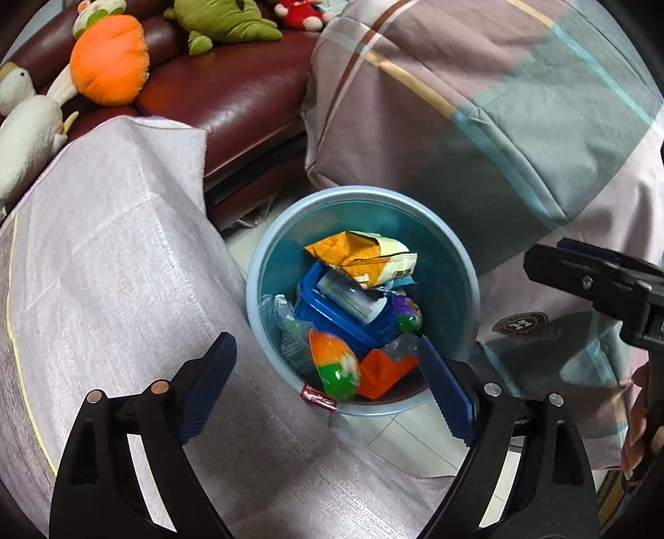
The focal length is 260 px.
Query: camera to the orange-and-green packet near (334, 365) distance pls
Use centimetres. Digits only.
Result: 18.2
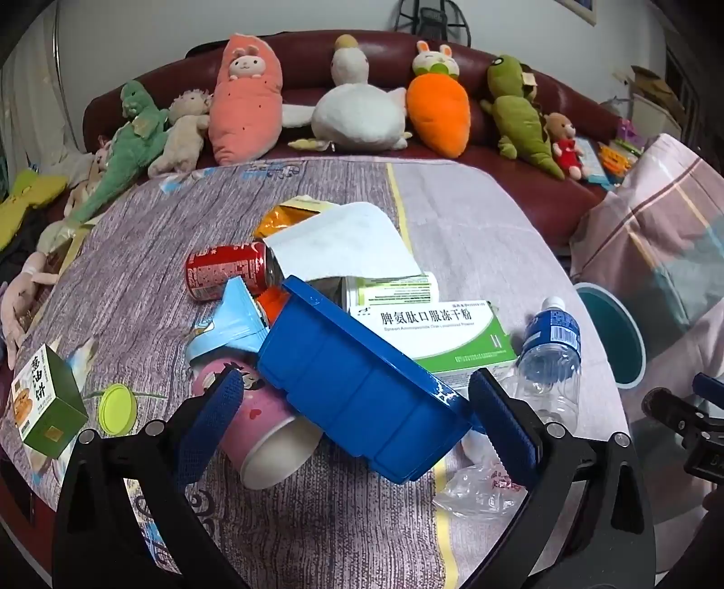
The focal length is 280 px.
Query: camera to the pink paper cup near (263, 426) distance pls
Use centimetres. Digits only.
Result: 14.2
